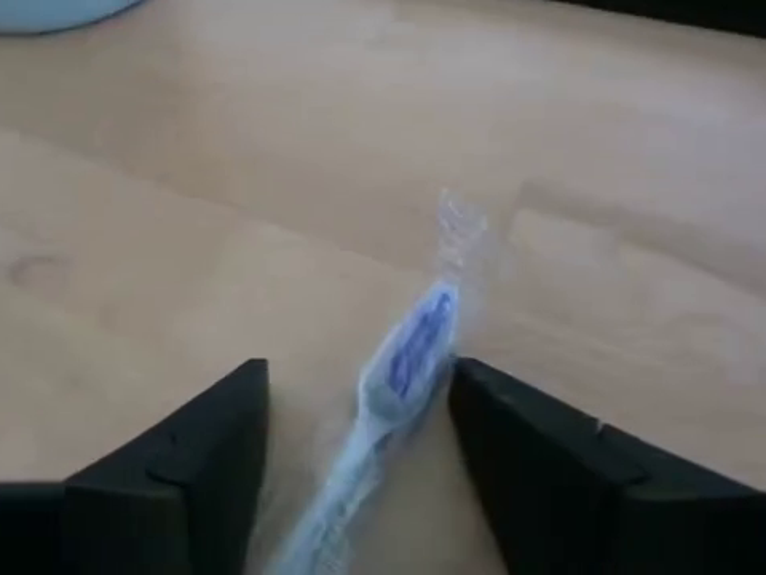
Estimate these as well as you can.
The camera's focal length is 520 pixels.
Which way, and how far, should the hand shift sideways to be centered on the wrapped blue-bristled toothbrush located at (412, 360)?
right by 0.01 metres
